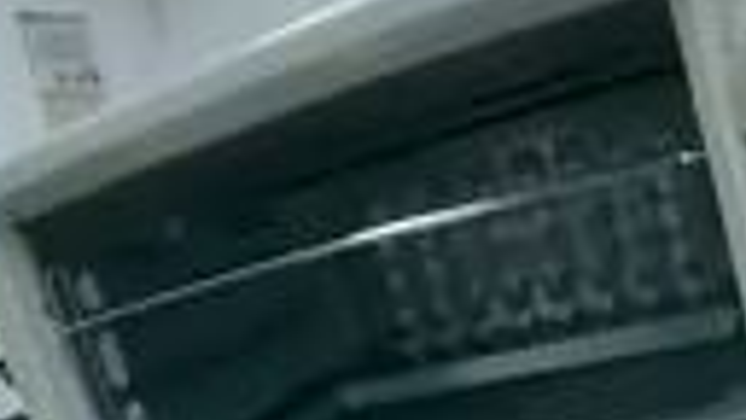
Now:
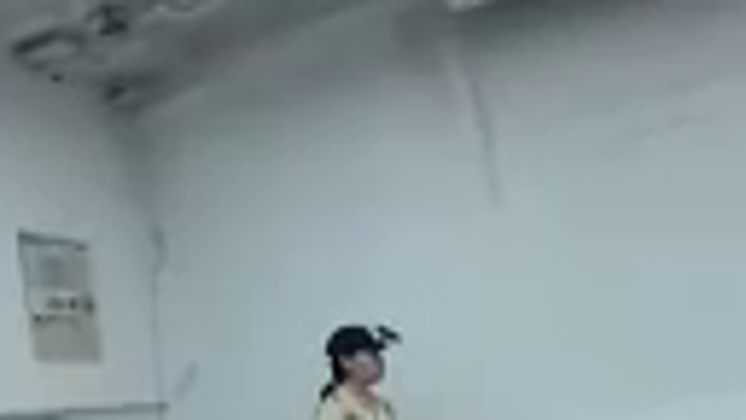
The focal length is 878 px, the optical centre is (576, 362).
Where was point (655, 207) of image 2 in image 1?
out of view
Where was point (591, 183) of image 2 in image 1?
out of view
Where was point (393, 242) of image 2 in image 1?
out of view
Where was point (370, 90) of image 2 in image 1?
out of view
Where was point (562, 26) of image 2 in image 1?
out of view
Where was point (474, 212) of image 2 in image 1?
out of view
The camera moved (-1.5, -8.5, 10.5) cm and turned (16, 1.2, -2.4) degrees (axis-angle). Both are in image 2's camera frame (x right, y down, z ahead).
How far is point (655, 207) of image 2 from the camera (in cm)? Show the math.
Same point in image 1: out of view, so can't triangulate
Depth ≈ 371.7 cm
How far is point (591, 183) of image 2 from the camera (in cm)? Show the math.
Same point in image 1: out of view, so can't triangulate
Depth ≈ 377.8 cm
